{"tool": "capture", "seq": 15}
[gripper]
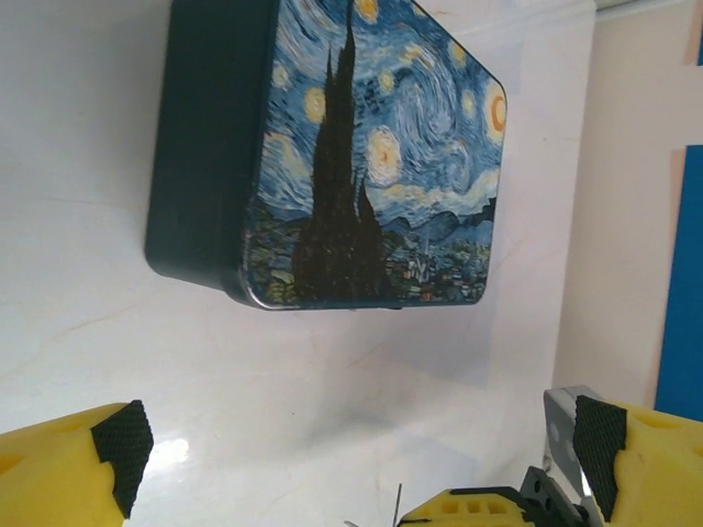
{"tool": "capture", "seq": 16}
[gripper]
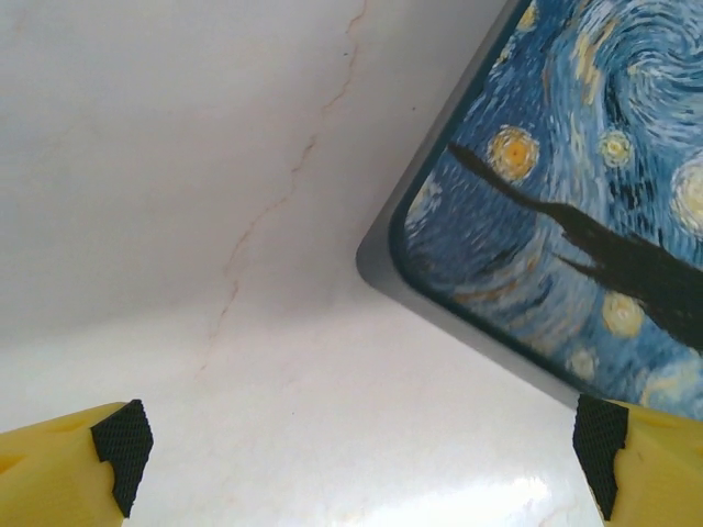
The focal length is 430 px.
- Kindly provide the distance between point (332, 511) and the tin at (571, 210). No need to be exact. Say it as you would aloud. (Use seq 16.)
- fourteen centimetres
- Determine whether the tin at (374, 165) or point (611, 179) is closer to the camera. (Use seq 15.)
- the tin at (374, 165)
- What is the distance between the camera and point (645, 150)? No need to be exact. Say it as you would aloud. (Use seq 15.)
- sixty-three centimetres
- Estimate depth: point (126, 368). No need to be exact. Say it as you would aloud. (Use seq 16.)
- sixteen centimetres
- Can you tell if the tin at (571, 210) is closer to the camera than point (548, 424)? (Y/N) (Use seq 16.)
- Y
